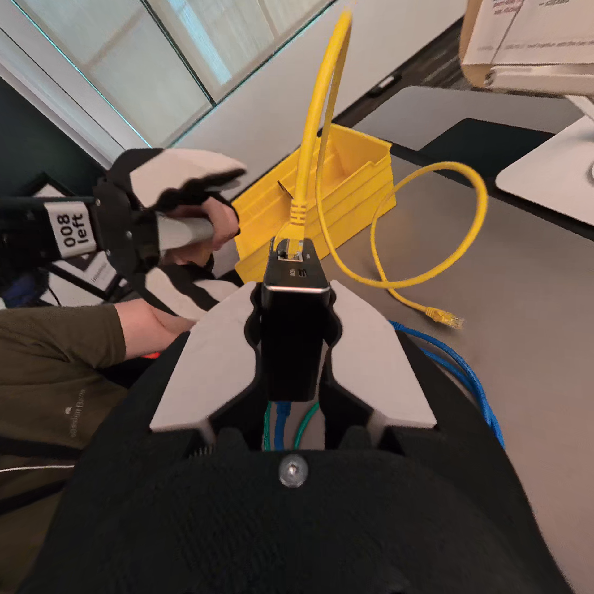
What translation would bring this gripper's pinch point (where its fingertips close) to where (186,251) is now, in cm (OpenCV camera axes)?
(-10.0, -3.4, 8.3)

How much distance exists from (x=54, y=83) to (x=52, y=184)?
2096 millimetres

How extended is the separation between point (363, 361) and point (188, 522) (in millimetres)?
58

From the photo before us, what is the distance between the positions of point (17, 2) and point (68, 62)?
34.7 cm

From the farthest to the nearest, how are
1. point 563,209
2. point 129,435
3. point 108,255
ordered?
1. point 563,209
2. point 108,255
3. point 129,435

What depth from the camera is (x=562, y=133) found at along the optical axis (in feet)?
1.073

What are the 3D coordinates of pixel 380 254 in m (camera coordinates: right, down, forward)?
(0.127, -0.064, 0.378)

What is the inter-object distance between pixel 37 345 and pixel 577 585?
592 mm

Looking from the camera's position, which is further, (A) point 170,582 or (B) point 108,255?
(B) point 108,255

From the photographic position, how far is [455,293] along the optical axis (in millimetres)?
290

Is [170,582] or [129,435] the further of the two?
[129,435]

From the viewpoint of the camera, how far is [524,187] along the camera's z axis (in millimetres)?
313

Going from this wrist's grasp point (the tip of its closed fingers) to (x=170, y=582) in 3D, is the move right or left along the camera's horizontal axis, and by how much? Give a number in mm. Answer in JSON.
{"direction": "left", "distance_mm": 18}

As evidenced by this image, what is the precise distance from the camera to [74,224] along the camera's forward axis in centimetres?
19.1

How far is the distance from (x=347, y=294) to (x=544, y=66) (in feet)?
0.926

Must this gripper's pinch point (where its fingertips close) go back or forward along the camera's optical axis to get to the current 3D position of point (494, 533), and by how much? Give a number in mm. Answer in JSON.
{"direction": "back", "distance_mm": 103}

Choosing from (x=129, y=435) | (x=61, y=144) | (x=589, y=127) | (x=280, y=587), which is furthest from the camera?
(x=61, y=144)

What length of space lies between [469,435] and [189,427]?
6.8 cm

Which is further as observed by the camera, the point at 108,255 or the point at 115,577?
the point at 108,255

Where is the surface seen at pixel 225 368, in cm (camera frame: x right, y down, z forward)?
(-2.2, 2.2, 7.8)

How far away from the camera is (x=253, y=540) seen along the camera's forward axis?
4.1 centimetres

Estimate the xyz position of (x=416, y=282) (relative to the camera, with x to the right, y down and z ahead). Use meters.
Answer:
(0.132, -0.016, 0.275)

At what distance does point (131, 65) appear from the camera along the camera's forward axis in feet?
6.617

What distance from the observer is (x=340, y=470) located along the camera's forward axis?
0.050 meters

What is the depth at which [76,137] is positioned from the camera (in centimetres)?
202.5

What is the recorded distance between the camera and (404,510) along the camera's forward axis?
4.5cm

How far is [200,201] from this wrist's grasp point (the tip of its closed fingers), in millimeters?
130
